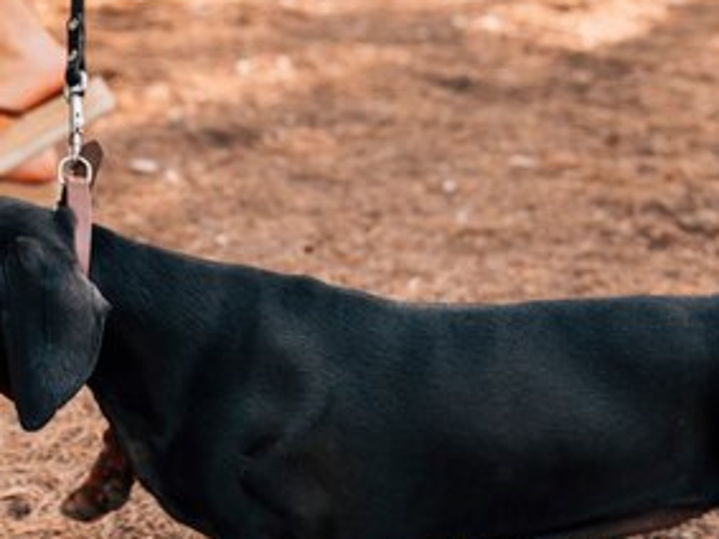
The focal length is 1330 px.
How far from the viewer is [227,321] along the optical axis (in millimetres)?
2598

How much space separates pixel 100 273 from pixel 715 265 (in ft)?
8.81

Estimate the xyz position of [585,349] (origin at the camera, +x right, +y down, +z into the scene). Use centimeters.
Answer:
(44, 16, 271)

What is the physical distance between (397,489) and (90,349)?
691mm

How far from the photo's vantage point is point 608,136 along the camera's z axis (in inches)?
225

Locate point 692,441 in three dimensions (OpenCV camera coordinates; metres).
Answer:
(0.66, 0.34, 2.75)

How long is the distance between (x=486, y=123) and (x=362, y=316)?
3.18 m

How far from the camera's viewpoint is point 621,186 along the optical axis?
17.1 feet

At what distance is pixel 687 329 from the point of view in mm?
2749

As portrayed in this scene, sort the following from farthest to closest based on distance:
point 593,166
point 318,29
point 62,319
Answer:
point 318,29, point 593,166, point 62,319

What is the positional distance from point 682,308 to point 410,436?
24.5 inches

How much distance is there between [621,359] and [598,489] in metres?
0.26

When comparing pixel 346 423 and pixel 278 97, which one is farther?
pixel 278 97

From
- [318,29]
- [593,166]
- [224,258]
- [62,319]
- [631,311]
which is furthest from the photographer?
[318,29]

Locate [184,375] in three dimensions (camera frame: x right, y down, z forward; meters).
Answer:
(-0.34, 0.20, 2.56)

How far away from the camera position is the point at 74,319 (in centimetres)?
232

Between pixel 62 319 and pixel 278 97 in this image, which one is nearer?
pixel 62 319

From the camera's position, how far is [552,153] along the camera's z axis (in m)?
5.51

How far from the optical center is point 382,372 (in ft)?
8.66

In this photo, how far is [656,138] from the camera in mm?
5685

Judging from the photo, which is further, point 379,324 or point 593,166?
point 593,166

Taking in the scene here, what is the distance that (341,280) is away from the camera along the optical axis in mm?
4376

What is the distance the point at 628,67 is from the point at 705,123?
70 cm
